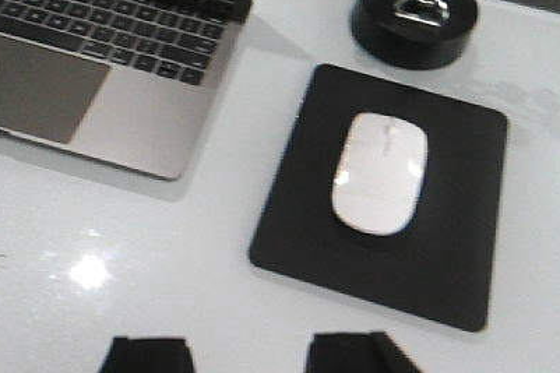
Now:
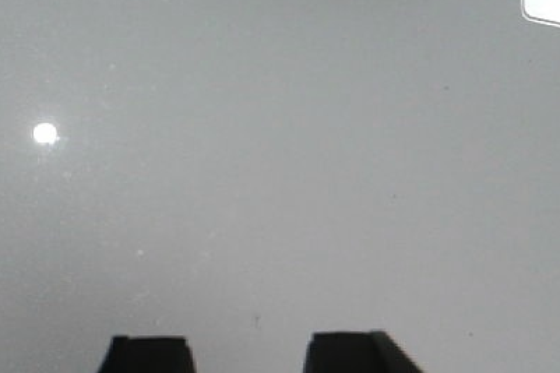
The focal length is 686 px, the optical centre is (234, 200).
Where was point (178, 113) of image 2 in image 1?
out of view
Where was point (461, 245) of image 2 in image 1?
out of view
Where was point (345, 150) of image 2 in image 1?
out of view
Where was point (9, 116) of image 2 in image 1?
out of view
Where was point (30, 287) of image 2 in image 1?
out of view
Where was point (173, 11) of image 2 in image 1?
out of view
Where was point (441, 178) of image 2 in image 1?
out of view
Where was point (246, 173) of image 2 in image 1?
out of view
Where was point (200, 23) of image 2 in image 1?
out of view
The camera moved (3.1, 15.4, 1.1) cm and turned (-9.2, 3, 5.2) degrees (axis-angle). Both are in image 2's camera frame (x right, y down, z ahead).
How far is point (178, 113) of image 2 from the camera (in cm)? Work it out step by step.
In image 1: out of view, so can't triangulate
Estimated depth ≈ 38.6 cm
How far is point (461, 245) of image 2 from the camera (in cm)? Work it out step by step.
In image 1: out of view, so can't triangulate
Estimated depth ≈ 36.7 cm
